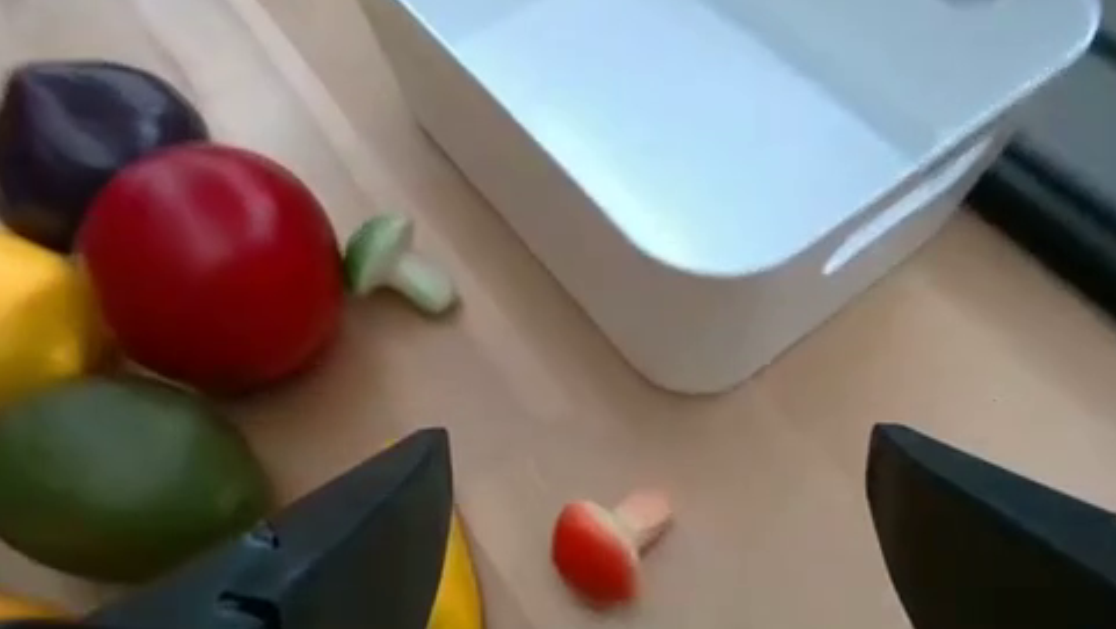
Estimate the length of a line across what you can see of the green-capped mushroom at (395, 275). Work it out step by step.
Physical size ≈ 2.9 cm
Edge pixels: (362, 226), (415, 305)
Size in the image = √((415 - 362)² + (305 - 226)²) = 95 px
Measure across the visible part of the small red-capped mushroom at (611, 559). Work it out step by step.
Physical size ≈ 2.3 cm
Edge pixels: (611, 511), (611, 604)
Size in the image = 604 - 511 = 93 px
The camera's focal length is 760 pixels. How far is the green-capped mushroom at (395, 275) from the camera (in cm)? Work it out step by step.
Depth = focal length × physical size / size in the image = 760 × 2.9 / 95 = 23.2 cm
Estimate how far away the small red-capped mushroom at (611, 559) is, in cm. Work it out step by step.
Depth = focal length × physical size / size in the image = 760 × 2.3 / 93 = 18.8 cm
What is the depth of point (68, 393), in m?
0.192
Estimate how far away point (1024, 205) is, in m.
0.243
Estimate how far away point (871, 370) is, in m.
0.230
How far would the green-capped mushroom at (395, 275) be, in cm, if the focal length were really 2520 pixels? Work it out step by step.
Depth = focal length × physical size / size in the image = 2520 × 2.9 / 95 = 76.9 cm
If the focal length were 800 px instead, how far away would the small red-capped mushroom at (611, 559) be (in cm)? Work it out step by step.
Depth = focal length × physical size / size in the image = 800 × 2.3 / 93 = 19.8 cm
